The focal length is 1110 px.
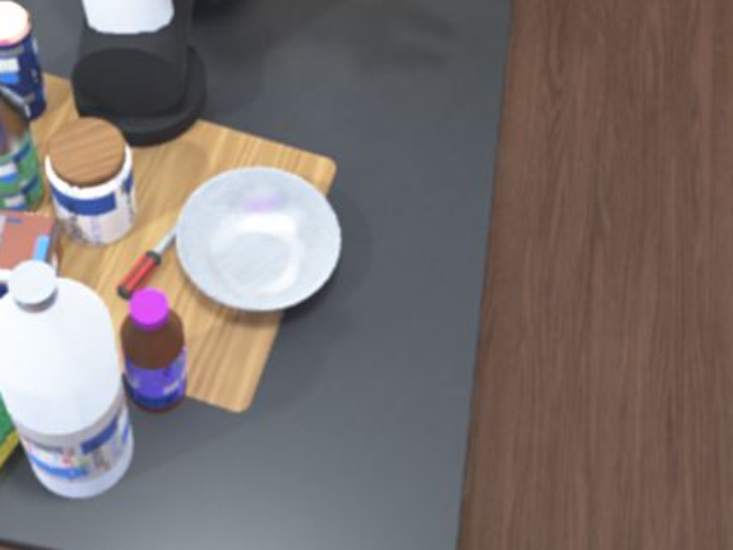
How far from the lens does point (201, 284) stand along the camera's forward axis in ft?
3.299

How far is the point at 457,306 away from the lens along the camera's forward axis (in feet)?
3.501

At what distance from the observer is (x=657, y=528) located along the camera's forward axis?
71.52 inches

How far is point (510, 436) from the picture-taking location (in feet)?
6.095

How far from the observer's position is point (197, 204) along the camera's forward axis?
3.413 feet

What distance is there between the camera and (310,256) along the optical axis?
105.8 cm

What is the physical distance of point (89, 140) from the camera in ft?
3.177

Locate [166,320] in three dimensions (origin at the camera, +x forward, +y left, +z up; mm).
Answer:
(867, 158, -36)

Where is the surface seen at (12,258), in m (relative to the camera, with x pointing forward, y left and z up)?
(0.954, 0.311, 0.014)

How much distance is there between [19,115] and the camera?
0.945 meters

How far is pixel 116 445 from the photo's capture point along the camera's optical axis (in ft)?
2.909
